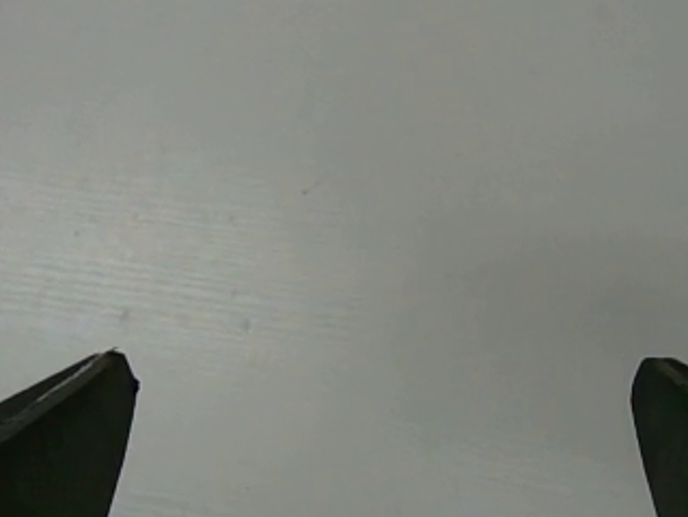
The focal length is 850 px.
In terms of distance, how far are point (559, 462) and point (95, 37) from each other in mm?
295

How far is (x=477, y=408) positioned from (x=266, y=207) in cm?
13.0

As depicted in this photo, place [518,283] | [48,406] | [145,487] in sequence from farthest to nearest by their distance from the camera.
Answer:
[518,283]
[145,487]
[48,406]

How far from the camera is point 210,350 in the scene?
0.368 metres

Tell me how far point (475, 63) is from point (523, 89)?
26 millimetres

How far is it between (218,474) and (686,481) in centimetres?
25.7

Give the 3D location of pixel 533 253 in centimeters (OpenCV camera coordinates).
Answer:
(8.5, -0.2, 37.8)

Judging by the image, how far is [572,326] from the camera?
36.6 centimetres

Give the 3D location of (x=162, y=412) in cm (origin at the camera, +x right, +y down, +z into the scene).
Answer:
(-7.6, 6.5, 35.9)

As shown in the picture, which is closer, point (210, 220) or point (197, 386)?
point (197, 386)

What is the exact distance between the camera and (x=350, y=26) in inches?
16.54

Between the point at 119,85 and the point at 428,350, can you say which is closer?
the point at 428,350

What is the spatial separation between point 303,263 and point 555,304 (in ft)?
0.369

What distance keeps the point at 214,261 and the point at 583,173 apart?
0.174m

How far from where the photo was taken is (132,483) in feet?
1.147

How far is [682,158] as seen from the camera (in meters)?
0.392

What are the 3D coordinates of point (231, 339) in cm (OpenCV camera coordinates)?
(-4.8, 3.5, 36.9)

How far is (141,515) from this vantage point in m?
0.345

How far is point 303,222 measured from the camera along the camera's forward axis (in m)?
0.386

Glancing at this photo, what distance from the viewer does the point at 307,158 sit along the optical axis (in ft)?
1.302

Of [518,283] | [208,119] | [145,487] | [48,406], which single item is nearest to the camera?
[48,406]

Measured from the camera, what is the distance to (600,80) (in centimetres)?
40.7

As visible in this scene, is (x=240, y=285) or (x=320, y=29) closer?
(x=240, y=285)
